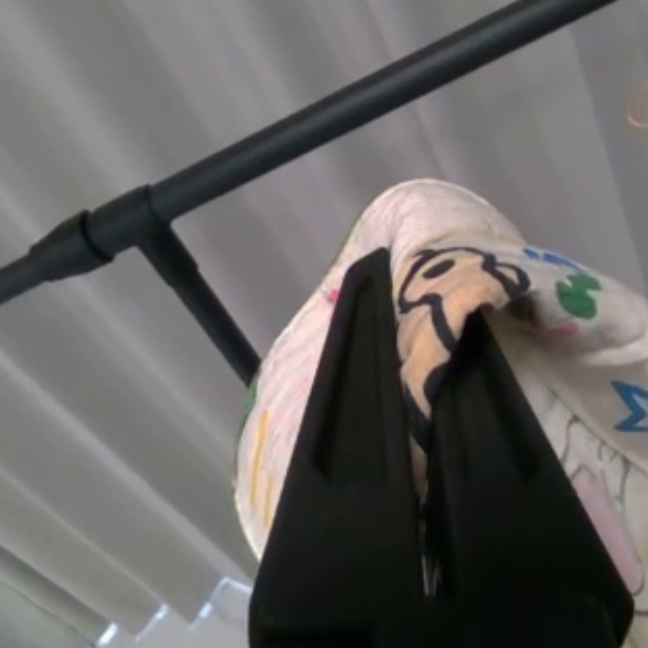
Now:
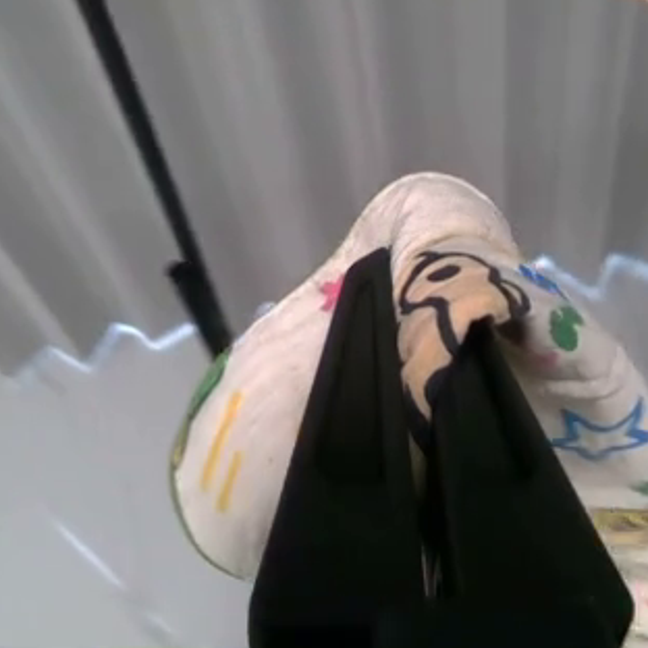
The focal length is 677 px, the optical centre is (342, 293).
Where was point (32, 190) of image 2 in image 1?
[177, 433]
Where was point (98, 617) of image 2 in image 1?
out of view
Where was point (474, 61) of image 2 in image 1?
[583, 198]
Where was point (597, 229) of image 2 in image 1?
out of view
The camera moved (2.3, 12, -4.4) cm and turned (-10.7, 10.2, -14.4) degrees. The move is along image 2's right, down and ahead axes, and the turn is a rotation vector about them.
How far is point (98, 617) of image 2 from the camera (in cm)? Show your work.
In image 1: out of view, so can't triangulate
Estimated depth ~ 121.3 cm
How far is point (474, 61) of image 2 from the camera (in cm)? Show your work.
In image 1: (583, 198)
Lens distortion: small
Corrected for the turn = (583, 198) rotated by (10.7, -10.2, 14.4) degrees = (492, 122)
Disparity in y = 122 - 61 = 61 px
Pixels from centre = 122 - 293 = -171 px
Depth = (focal length * move down - pixels from centre * move ahead) / disparity = (677 * 12 - (-171) * (-4.4)) / 61 = (8124 - 752.4) / 61 = 7371.6 / 61 = 120.8 cm
